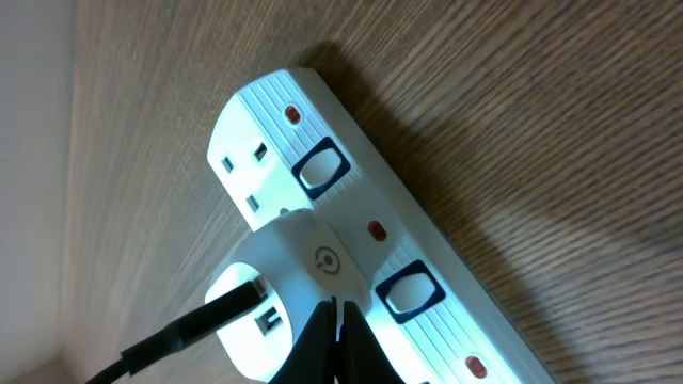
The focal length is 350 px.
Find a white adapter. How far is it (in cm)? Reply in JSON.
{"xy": [295, 159], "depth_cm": 13.3}
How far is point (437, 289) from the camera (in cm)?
11.5
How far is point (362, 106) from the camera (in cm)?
13.6
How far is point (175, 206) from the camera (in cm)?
25.7
